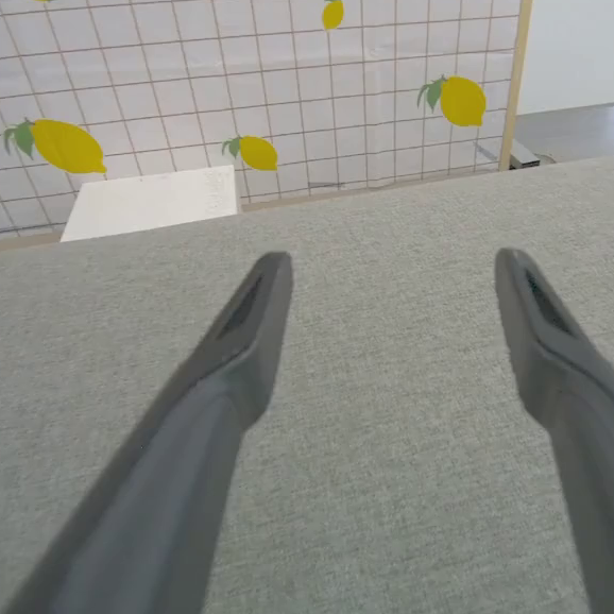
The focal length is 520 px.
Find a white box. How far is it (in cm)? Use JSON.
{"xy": [151, 202], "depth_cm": 71.7}
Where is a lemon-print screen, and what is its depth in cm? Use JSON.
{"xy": [68, 26], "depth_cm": 63.2}
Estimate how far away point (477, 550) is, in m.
0.146
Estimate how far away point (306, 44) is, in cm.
72.1
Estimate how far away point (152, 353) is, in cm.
21.3
